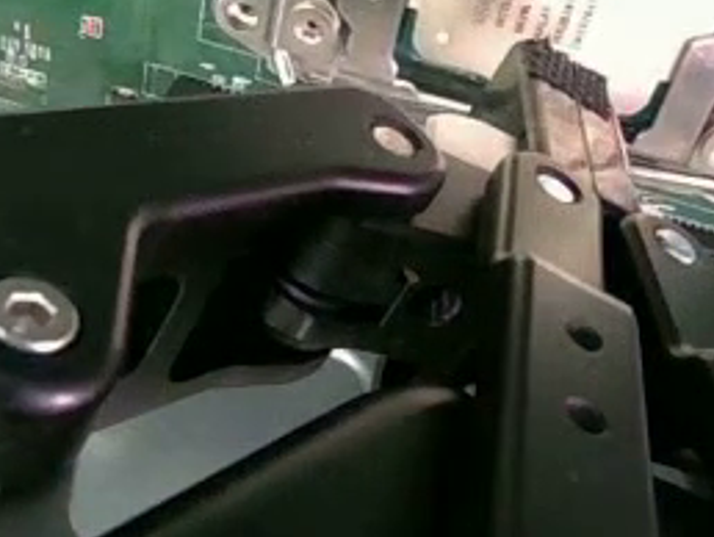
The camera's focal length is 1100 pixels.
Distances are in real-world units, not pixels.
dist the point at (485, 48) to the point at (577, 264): 0.06m
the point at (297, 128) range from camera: 0.11m
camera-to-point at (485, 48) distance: 0.17m
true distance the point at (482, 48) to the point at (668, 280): 0.06m
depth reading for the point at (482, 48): 0.17m
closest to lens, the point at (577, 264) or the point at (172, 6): the point at (577, 264)
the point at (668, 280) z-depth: 0.12m
